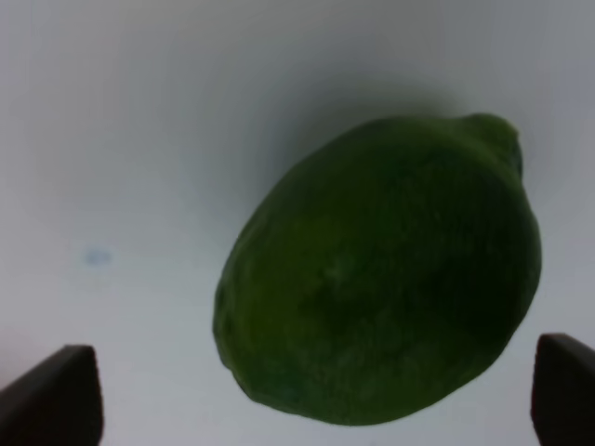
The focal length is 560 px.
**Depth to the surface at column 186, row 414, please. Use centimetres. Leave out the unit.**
20.5

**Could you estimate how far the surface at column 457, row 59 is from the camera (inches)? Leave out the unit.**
6.1

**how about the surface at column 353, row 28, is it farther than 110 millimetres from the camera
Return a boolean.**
True

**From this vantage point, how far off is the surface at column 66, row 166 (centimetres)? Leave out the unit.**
17.7

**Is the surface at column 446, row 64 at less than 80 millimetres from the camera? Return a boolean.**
False

